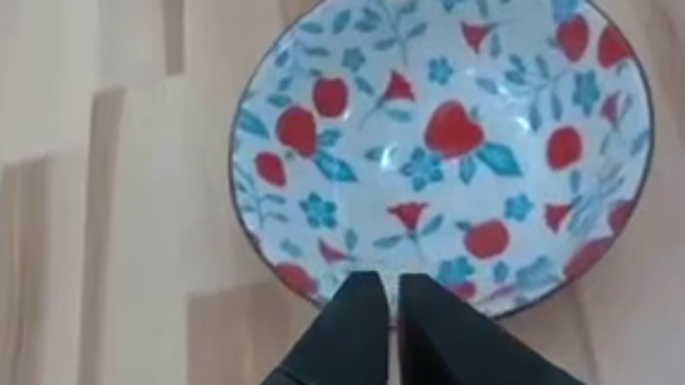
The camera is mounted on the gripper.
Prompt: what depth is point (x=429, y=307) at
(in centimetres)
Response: 9.3 cm

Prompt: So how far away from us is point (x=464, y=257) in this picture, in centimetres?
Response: 24.8 cm

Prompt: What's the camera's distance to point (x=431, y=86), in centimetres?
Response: 27.0 cm

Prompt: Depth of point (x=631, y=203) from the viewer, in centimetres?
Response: 19.6 cm

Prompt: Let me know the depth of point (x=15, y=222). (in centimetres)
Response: 31.6 cm

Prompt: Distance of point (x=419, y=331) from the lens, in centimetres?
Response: 8.9 cm

